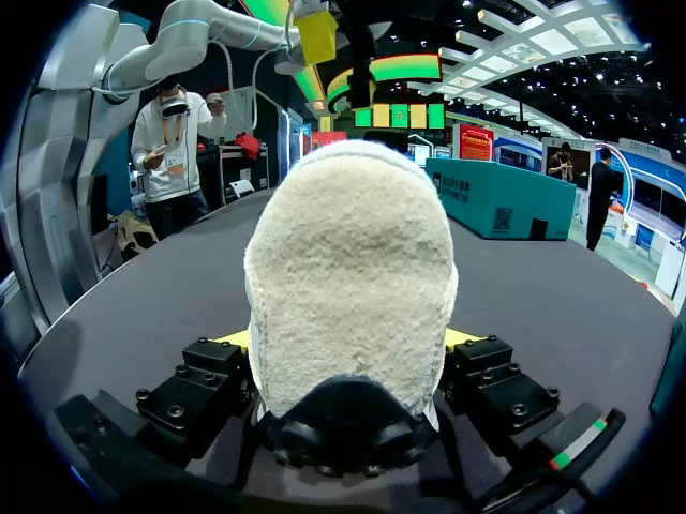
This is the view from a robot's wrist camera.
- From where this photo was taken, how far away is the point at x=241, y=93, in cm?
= 370.8
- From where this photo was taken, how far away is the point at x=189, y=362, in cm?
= 6.2
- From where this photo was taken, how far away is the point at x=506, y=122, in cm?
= 523.8
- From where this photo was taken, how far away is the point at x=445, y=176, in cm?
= 51.8
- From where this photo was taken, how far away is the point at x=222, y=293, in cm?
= 20.0
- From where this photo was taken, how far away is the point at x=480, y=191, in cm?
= 36.5
